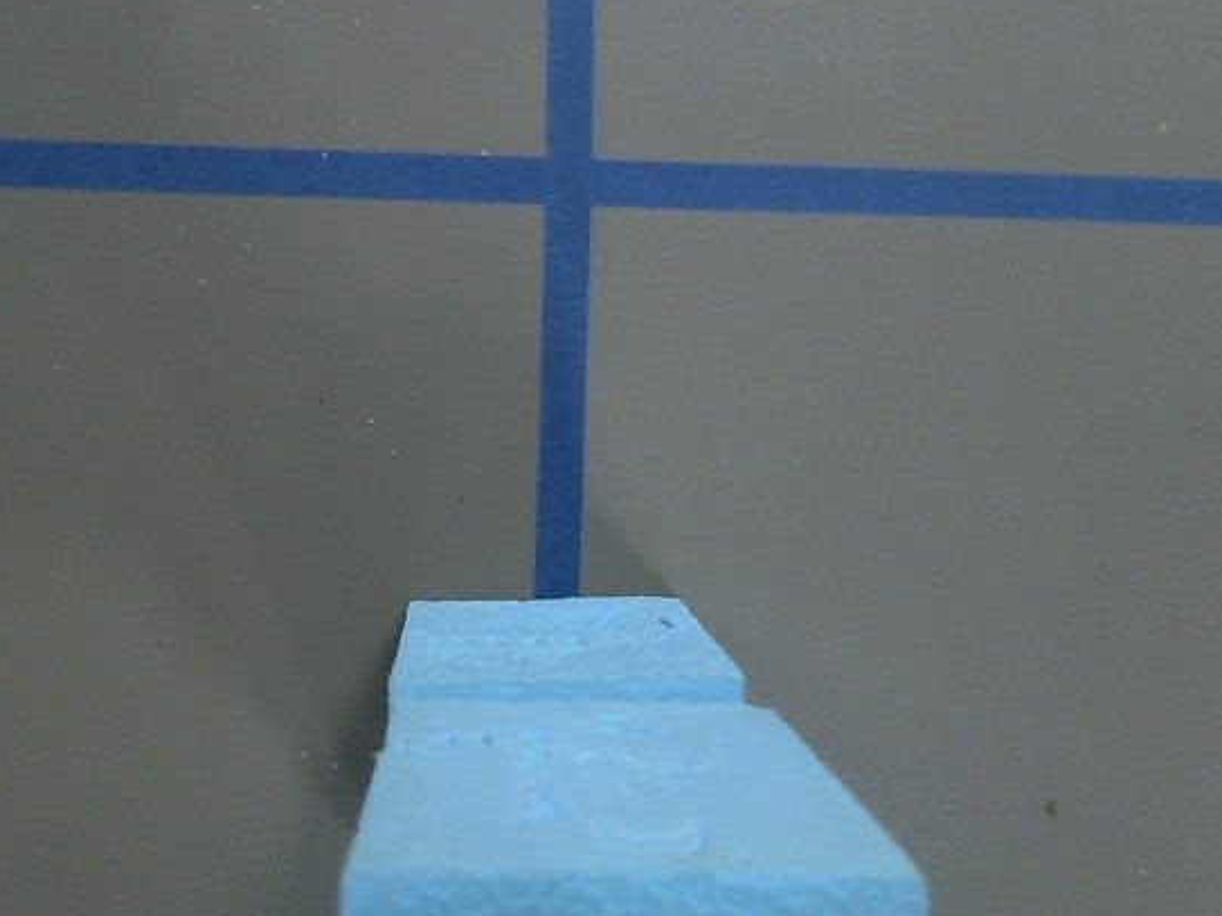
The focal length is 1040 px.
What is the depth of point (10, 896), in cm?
22.3
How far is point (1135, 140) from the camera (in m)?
0.229
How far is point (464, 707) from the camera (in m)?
0.149
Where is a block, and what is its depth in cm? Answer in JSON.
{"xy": [579, 647], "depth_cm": 19.1}
